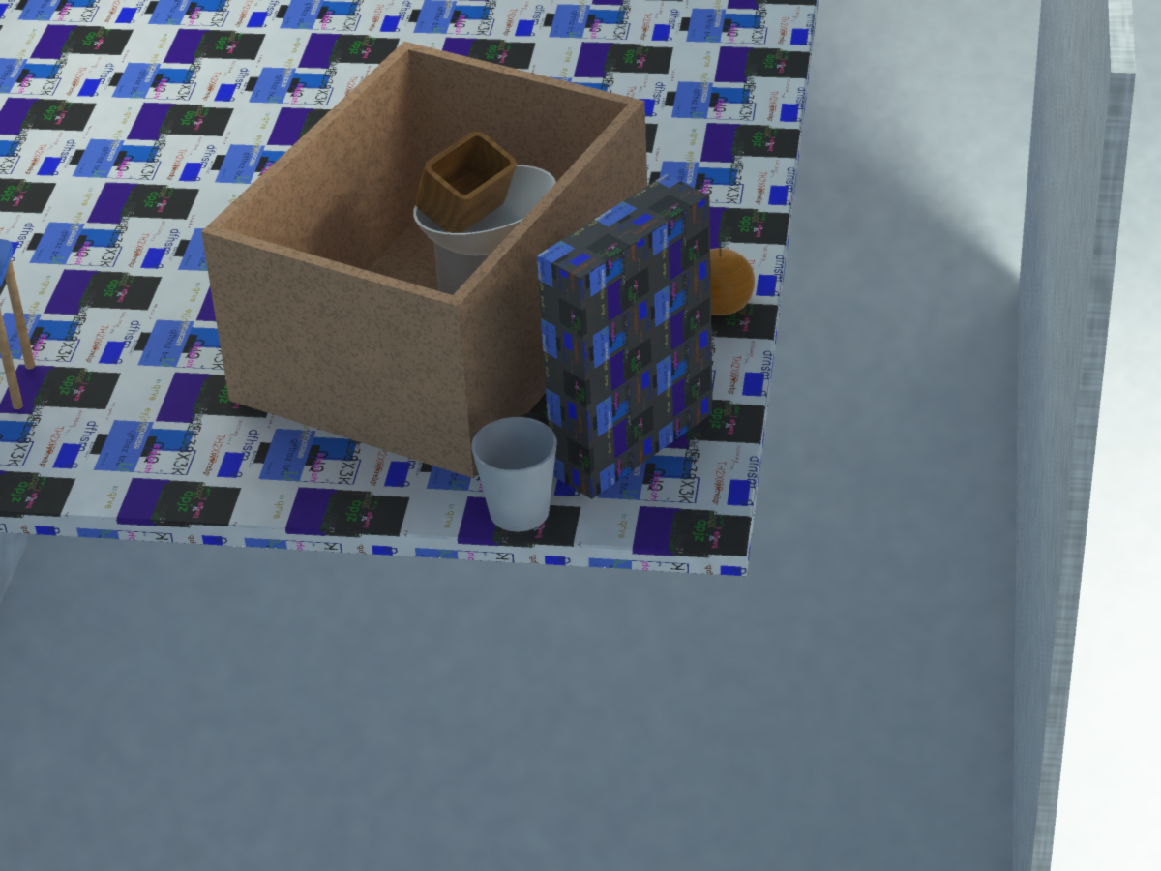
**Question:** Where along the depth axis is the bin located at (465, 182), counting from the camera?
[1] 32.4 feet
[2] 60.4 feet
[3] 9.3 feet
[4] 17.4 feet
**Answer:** 3

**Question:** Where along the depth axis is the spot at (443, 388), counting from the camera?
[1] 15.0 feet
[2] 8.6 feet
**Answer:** 2

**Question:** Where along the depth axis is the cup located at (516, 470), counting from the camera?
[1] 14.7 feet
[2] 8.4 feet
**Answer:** 2

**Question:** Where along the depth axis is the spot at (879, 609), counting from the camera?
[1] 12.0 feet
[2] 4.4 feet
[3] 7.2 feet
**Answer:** 1

